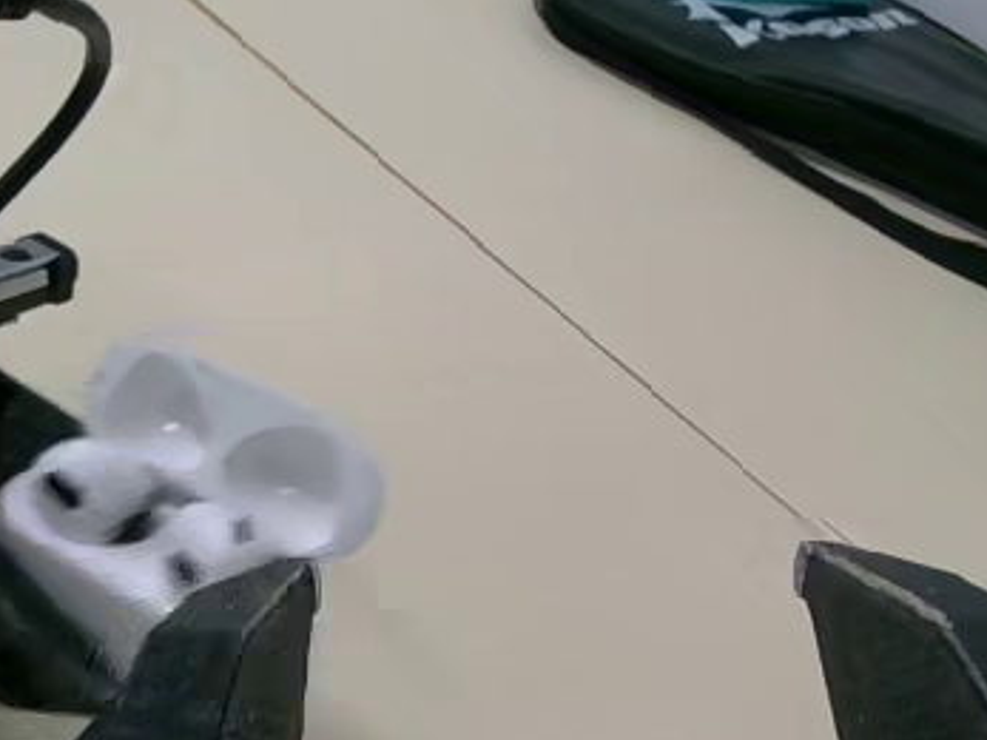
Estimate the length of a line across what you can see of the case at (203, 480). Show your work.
Actual size: about 4.2 cm
Edge pixels: (66, 610), (287, 402)
Size in pixels = sqrt((287 - 66)^2 + (610 - 402)^2) = 303 px
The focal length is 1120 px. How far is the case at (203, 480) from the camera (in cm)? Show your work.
Distance from the camera = focal length * actual size / size in pixels = 1120 * 4.2 / 303 = 15.5 cm
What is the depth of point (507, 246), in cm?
46.9
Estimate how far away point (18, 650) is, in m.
0.152
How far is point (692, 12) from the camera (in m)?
0.633
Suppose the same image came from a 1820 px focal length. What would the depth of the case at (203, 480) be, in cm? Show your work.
Distance from the camera = focal length * actual size / size in pixels = 1820 * 4.2 / 303 = 25.2 cm
